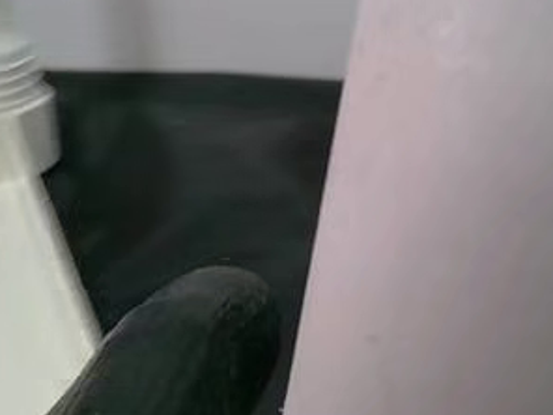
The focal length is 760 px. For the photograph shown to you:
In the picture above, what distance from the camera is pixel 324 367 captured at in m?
0.060

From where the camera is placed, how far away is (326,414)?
0.060 m

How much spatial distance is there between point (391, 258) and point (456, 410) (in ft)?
0.039

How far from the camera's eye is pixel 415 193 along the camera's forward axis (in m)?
0.054

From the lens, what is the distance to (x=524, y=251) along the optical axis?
50 millimetres

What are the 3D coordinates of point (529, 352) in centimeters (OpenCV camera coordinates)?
(1.8, 1.0, 5.1)

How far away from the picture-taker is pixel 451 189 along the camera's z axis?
2.05 inches

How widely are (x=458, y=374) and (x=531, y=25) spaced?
25 mm

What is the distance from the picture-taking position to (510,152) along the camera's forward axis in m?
0.050

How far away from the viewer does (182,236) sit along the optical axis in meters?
0.354

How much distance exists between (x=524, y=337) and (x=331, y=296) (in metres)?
0.015

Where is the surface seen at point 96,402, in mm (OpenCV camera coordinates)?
(-15, 17, 65)

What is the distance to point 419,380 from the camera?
5.4 cm

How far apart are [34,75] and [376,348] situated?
0.435m

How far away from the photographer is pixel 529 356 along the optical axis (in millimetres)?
51

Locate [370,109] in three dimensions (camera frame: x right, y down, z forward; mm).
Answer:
(7, -7, 57)
